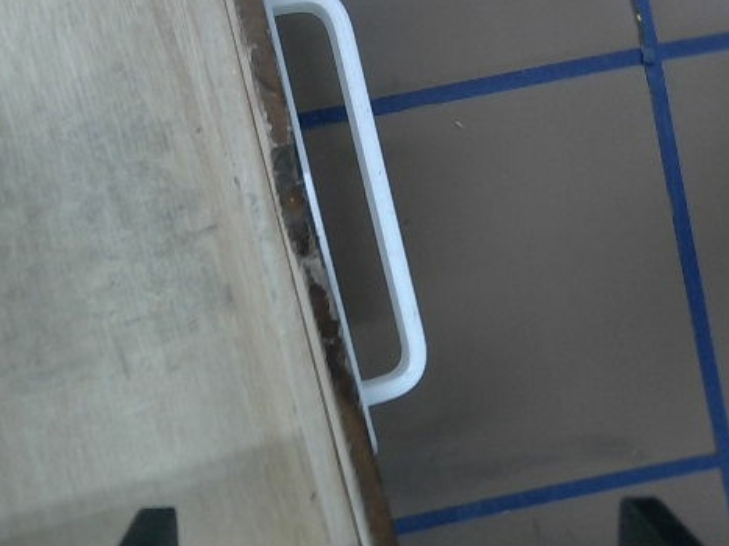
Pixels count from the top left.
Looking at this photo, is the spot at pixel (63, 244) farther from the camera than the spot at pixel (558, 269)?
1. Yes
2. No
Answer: 2.
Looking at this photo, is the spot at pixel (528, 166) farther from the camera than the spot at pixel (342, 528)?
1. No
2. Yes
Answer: 2.
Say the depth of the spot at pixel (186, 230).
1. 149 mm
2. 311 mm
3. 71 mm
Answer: 2.
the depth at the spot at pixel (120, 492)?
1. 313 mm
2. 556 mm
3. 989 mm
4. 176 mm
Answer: 1.
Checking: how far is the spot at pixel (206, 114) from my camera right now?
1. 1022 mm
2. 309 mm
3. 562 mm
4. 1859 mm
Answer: 2.
